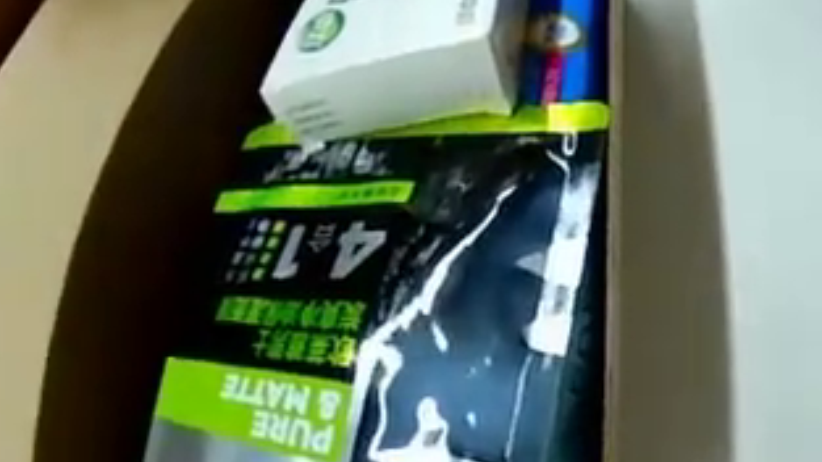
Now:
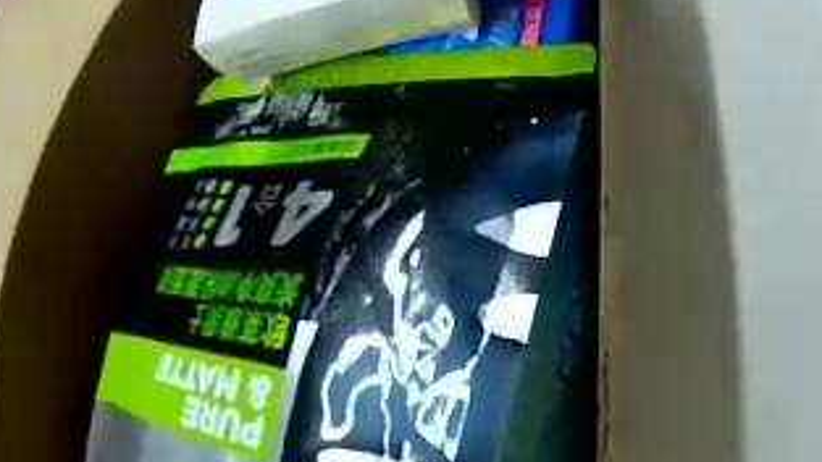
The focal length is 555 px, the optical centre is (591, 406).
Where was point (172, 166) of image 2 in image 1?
[221, 206]
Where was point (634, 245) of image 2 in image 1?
[642, 272]
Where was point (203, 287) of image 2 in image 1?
[265, 315]
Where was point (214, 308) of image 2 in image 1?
[278, 333]
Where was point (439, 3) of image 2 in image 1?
[477, 77]
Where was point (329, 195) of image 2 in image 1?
[382, 234]
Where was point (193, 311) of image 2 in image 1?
[256, 336]
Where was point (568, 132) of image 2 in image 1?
[588, 180]
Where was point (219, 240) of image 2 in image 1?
[277, 273]
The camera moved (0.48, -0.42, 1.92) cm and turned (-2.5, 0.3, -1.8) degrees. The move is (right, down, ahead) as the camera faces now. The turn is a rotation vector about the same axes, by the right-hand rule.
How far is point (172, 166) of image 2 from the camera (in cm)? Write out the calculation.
In image 1: (221, 206)
Lens distortion: too large to triangulate
Estimated depth: about 10.7 cm
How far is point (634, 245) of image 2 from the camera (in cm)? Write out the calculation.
In image 1: (642, 272)
Lens distortion: small
With the camera's turn undone = (642, 272) rotated by (2.5, -0.3, 1.8) degrees = (644, 248)
Parallax in x = 644 - 634 = 10 px
Pixels from centre = 644 - 591 = 53 px
Depth = (focal length * move right - pixels from centre * move ahead) / parallax = (555 * 0.48 - 53 * 1.92) / 10 = (266.4 - 101.76) / 10 = 164.64 / 10 = 16.5 cm
